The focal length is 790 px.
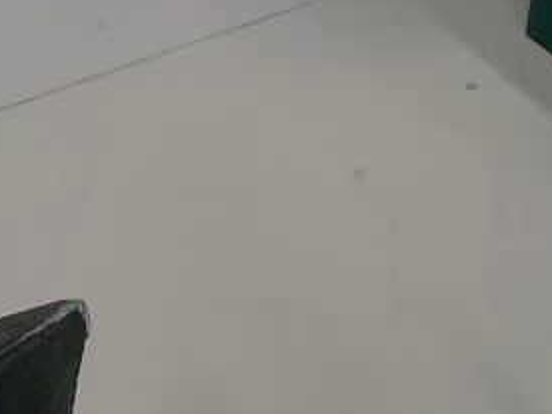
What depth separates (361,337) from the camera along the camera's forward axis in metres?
0.21

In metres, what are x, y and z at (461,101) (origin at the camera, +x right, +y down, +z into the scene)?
(0.066, -0.038, 0.282)

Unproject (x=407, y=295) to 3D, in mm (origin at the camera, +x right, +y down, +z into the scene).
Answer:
(37, 25, 223)

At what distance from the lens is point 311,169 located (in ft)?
0.86

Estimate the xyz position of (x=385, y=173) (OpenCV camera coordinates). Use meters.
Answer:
(0.036, -0.011, 0.259)

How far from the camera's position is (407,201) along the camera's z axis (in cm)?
24.9

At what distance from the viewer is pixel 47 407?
8.5 centimetres

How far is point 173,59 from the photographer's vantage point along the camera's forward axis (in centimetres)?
31.1

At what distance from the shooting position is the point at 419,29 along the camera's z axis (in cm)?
31.3

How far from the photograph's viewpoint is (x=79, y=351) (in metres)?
0.10

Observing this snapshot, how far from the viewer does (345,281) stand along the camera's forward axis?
22.9 centimetres

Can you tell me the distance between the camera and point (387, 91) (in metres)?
0.29
